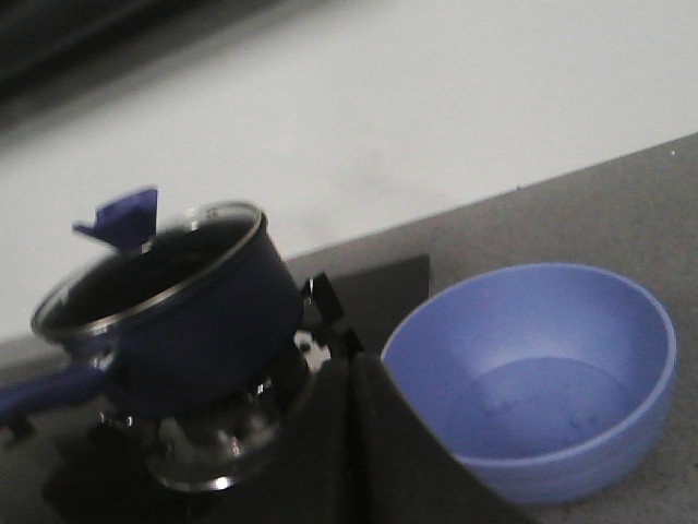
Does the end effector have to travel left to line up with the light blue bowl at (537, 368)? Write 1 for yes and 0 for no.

0

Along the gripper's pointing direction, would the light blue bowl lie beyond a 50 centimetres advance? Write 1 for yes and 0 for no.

0

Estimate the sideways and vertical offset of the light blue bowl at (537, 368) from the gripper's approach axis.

11.6 centimetres right, 11.4 centimetres down

